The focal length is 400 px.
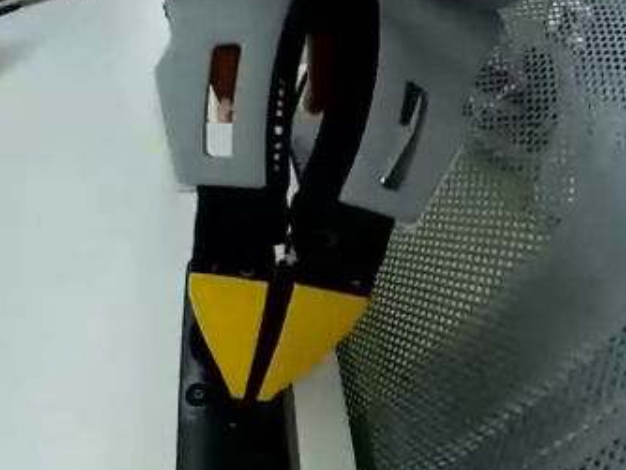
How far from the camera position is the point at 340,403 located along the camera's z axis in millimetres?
144

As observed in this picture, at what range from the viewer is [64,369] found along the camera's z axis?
133 millimetres

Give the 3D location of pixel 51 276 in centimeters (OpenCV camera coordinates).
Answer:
(-13.0, 1.6, 16.7)

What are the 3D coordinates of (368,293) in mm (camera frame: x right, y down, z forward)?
(15, 15, 106)

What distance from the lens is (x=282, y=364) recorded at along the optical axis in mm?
110

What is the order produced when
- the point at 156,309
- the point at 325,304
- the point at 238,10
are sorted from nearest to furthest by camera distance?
the point at 238,10 < the point at 325,304 < the point at 156,309

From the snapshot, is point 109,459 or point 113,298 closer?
point 109,459

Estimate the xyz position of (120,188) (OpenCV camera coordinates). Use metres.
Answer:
(-0.115, -0.032, 0.223)

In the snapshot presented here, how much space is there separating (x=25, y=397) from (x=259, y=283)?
0.116m

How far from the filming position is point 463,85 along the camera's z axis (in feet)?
0.294

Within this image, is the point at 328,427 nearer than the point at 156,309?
Yes

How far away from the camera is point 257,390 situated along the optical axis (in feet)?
0.398

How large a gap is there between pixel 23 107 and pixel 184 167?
1.169 feet

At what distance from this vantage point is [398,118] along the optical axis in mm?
91

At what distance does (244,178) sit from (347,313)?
1.80 inches

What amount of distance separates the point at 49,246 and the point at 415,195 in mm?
186

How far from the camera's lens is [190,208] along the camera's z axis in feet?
0.705

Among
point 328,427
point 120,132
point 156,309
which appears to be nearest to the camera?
point 328,427

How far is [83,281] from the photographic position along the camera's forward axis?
168 millimetres

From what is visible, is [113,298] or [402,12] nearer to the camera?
[402,12]

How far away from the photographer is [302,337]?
0.352 feet

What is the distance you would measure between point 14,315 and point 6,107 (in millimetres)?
299
